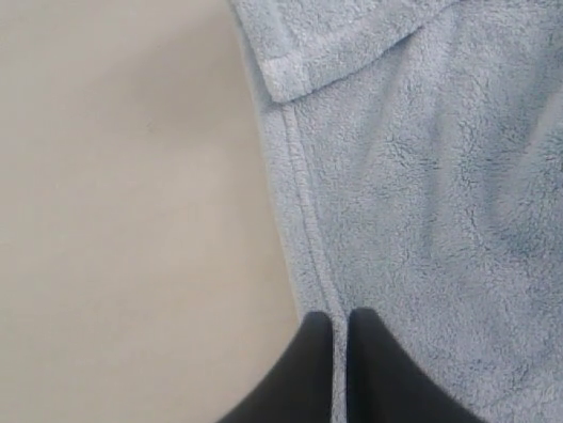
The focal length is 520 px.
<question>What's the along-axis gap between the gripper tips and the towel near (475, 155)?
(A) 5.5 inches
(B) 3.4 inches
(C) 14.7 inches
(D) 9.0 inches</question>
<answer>(A)</answer>
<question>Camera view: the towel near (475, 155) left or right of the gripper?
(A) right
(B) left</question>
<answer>(A)</answer>
